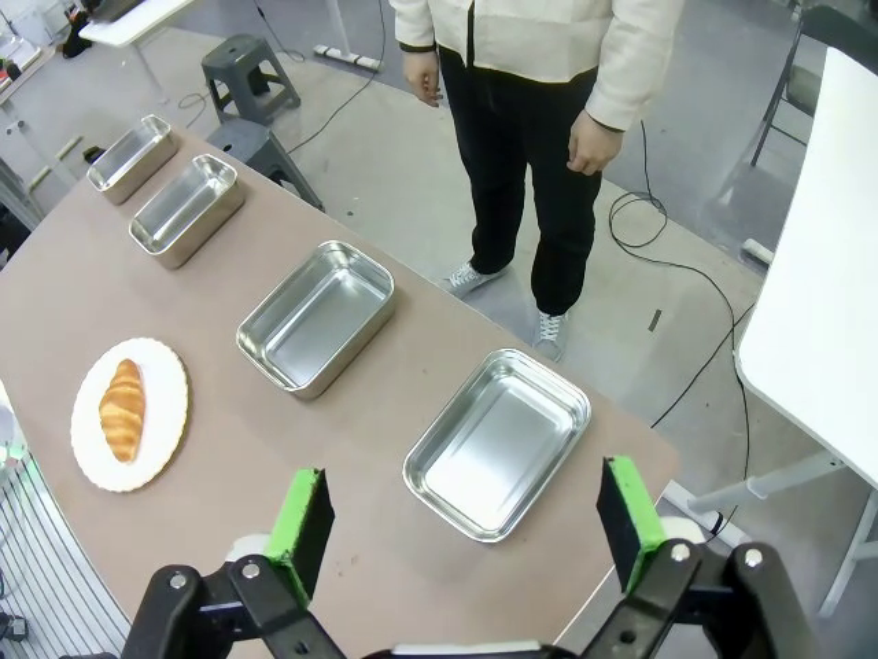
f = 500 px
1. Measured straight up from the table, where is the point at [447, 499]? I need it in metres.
0.000
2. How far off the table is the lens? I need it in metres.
0.538
